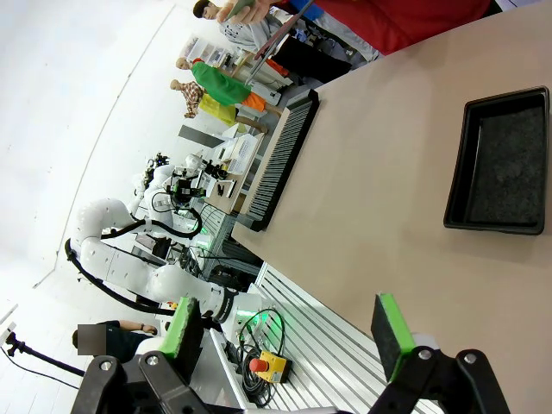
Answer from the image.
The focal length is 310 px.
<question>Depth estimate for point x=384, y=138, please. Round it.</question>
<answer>About 58 centimeters</answer>
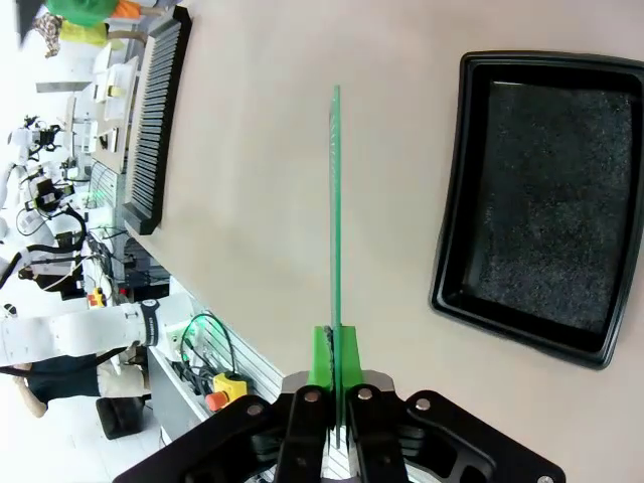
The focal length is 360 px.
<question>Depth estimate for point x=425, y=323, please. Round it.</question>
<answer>About 29 centimeters</answer>
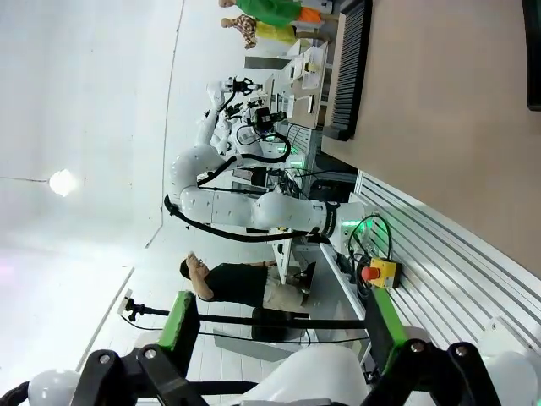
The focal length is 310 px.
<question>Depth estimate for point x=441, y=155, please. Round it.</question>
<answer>About 46 centimeters</answer>
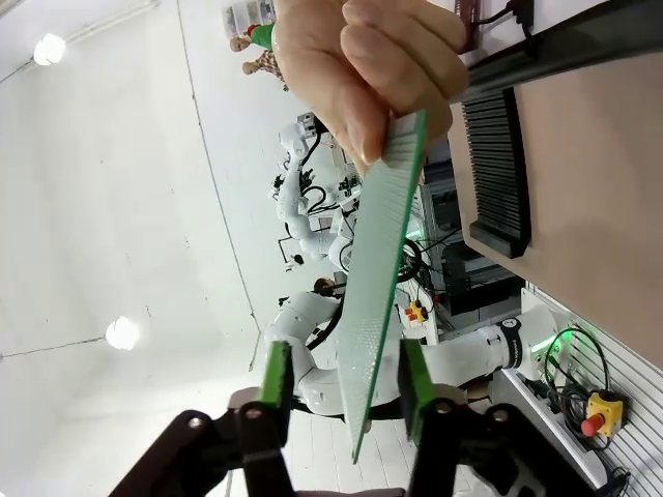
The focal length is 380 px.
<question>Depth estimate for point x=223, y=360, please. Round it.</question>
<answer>About 503 centimeters</answer>
